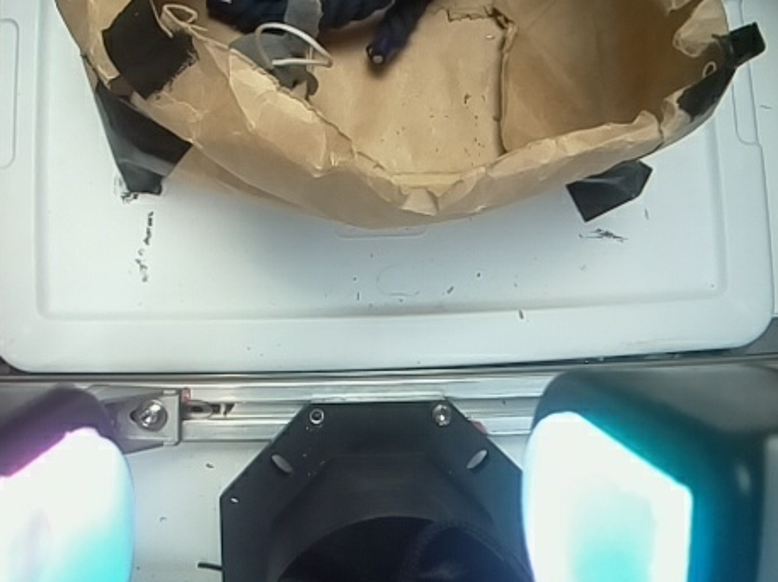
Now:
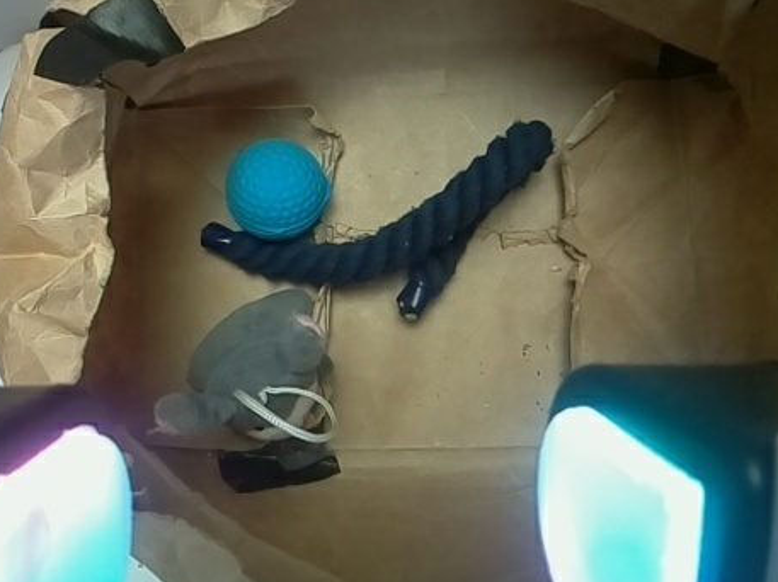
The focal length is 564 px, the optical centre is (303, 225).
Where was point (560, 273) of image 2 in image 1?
[494, 40]
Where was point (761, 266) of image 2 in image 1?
[645, 27]
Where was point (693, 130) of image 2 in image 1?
out of view
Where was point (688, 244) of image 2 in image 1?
[591, 19]
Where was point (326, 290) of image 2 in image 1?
hidden
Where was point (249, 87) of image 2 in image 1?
out of view
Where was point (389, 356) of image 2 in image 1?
[358, 102]
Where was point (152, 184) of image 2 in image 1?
out of view
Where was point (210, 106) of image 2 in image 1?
out of view
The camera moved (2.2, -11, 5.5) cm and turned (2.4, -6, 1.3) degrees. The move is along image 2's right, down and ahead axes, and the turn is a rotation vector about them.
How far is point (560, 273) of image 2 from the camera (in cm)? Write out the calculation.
In image 1: (494, 40)
Lens distortion: small
Without the rotation = (494, 40) rotated by (-2.4, 6, -1.3) degrees = (555, 54)
Disparity in y = 54 - 273 = -219 px
Pixels from centre = 54 - 225 = -171 px
Depth = (focal length * move down - pixels from centre * move ahead) / disparity = (564 * (-11) - (-171) * 5.5) / (-219) = (-6204 - (-940.5)) / (-219) = -5263.5 / (-219) = 24.0 cm
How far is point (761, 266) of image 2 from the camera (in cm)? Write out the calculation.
In image 1: (645, 27)
Lens distortion: too large to triangulate
Depth by eye ~ 20.6 cm
